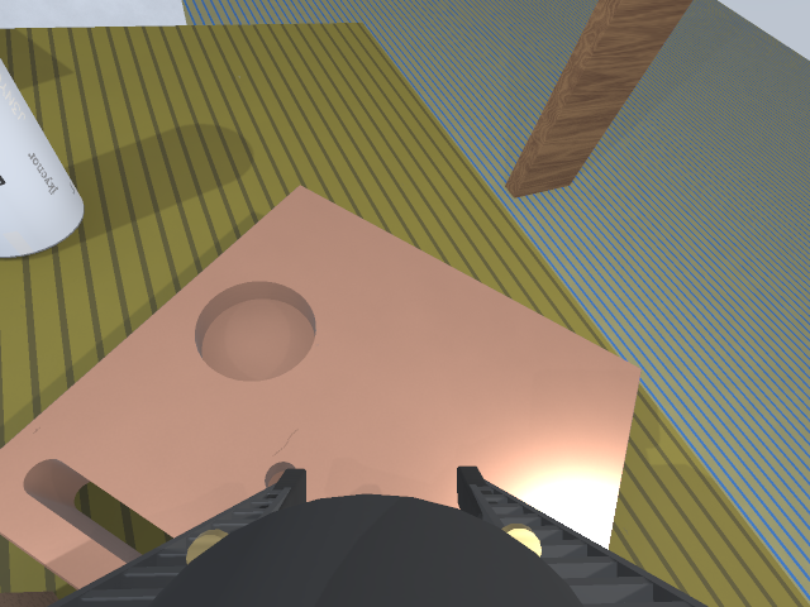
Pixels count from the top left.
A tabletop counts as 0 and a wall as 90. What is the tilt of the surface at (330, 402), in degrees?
approximately 0°

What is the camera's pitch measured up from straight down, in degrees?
approximately 35°

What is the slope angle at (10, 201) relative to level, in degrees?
approximately 90°

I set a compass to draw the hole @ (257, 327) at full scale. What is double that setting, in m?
approximately 0.046 meters

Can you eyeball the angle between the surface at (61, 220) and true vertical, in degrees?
approximately 0°

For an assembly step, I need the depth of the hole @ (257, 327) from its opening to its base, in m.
approximately 0.014 meters

